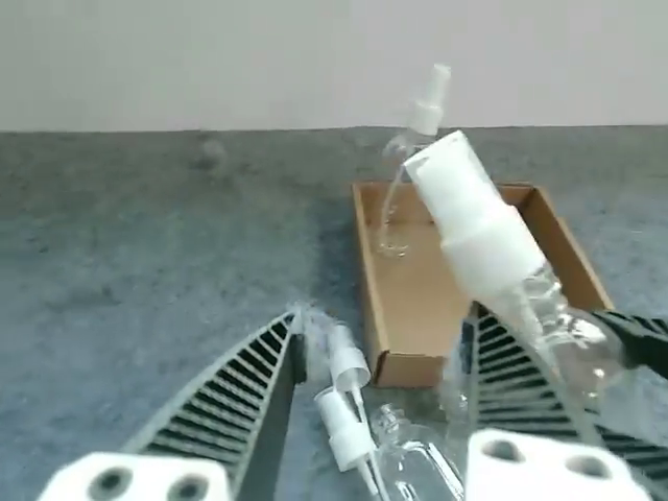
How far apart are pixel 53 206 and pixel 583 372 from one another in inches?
15.23

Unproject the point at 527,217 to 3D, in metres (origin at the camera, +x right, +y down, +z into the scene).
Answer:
(0.158, -0.026, 0.385)

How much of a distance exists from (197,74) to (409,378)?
1.049ft

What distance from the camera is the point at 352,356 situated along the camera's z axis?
278mm

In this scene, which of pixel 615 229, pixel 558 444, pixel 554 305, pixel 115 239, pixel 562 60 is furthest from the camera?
pixel 562 60

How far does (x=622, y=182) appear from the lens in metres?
0.457

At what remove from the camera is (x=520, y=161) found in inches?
18.47

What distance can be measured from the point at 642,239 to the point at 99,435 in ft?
1.407

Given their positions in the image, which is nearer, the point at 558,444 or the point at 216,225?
the point at 558,444

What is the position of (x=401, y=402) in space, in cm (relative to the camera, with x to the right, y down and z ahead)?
(4.1, 9.2, 28.4)

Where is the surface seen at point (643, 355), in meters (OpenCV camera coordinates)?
(0.086, 0.029, 0.131)

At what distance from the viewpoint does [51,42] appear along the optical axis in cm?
38.2

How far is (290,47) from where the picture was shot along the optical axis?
1.373ft

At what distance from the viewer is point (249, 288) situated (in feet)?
1.097

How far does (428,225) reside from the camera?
1.271 feet

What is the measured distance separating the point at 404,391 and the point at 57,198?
0.309 metres

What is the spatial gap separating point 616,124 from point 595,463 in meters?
0.564

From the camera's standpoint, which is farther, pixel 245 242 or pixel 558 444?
pixel 245 242

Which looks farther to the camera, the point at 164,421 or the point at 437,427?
the point at 437,427

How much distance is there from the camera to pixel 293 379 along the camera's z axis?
0.123 m

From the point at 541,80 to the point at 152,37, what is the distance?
370 mm

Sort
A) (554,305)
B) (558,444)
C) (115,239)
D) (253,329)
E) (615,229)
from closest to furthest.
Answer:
(558,444) → (554,305) → (253,329) → (115,239) → (615,229)

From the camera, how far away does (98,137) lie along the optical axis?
1.448 feet
